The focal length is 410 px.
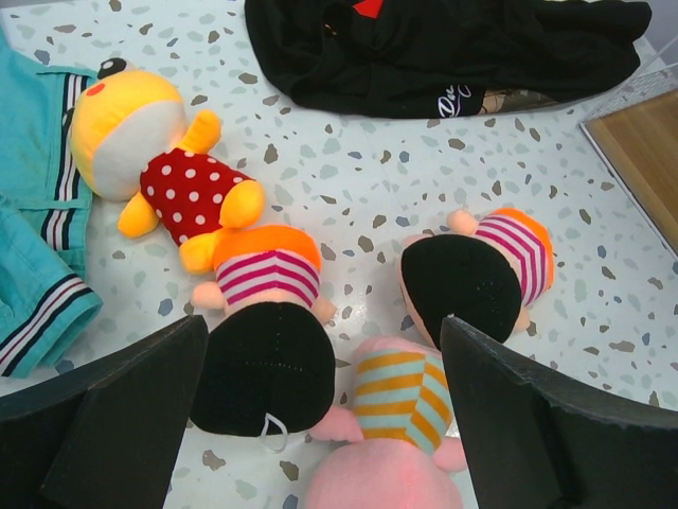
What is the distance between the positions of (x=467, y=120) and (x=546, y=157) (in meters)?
0.11

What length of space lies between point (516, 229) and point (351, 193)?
0.17 m

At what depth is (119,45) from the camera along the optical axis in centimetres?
45.0

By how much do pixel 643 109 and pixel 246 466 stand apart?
2.119 feet

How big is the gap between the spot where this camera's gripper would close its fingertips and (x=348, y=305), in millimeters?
248

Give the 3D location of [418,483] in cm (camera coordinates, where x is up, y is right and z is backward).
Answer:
(-15.1, 4.9, -27.5)

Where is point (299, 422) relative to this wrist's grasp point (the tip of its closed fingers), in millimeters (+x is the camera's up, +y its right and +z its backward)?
(-89, -24, -136)

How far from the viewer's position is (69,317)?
27.8 cm

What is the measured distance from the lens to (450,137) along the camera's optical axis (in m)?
0.49

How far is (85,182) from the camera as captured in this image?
376mm

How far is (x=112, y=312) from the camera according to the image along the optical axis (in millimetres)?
354

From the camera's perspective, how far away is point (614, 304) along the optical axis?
1.482 ft

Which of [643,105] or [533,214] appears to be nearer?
[533,214]

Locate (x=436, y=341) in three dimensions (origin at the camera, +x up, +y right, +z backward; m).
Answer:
(-0.069, 0.075, -0.341)

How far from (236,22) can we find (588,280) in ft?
1.66

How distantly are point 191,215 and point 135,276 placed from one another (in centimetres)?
8.2

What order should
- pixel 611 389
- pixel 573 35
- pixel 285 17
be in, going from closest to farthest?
1. pixel 611 389
2. pixel 285 17
3. pixel 573 35

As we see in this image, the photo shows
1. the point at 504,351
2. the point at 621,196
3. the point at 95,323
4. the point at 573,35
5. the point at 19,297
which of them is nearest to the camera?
the point at 504,351

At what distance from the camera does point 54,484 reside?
0.226 feet

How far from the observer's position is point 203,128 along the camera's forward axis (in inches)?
13.61

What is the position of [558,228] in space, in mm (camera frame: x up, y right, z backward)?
(34, 246, -473)

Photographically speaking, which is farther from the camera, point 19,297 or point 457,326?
point 19,297

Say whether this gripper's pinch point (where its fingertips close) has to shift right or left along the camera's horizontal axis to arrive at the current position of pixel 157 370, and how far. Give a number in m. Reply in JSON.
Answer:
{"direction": "left", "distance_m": 0.041}

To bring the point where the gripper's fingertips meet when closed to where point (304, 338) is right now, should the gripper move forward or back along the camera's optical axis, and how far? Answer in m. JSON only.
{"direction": "forward", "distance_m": 0.146}

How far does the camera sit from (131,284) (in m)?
0.36

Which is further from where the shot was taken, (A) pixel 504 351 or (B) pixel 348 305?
(B) pixel 348 305

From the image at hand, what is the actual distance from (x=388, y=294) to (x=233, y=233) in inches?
6.23
